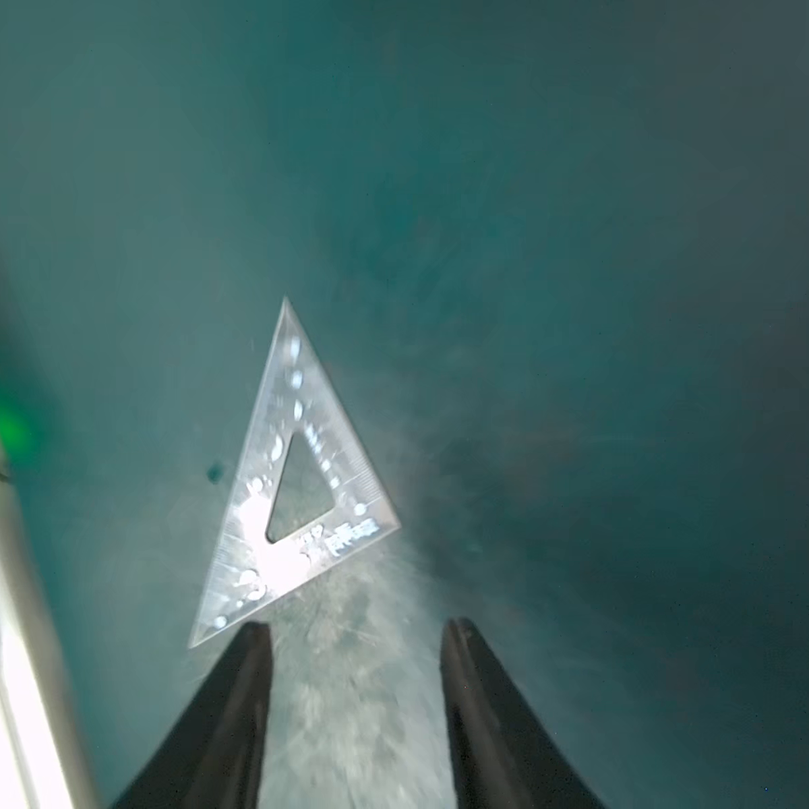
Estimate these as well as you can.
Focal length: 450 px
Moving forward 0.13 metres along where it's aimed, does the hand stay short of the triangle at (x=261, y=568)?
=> No.
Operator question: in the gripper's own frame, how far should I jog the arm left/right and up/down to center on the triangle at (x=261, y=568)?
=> Left 0.031 metres / down 0.042 metres.
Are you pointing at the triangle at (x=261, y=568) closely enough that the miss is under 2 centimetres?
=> No.
